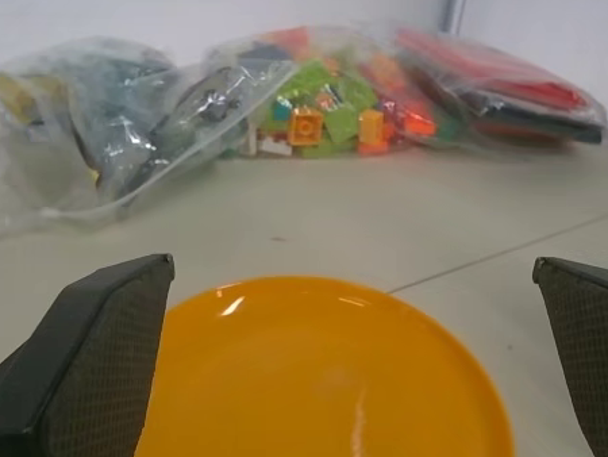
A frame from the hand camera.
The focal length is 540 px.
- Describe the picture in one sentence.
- A shiny orange plate sits on a pale surface between two dark gripper fingers, with clear plastic bags holding colourful blocks and other items behind it.
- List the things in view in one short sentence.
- An orange plate, clear plastic bags of colourful blocks and other items, and two dark gripper fingers are in view.
- Could you estimate how far the plate @ (314, 433) is from the camera? [centimeters]
- approx. 25.9 centimetres
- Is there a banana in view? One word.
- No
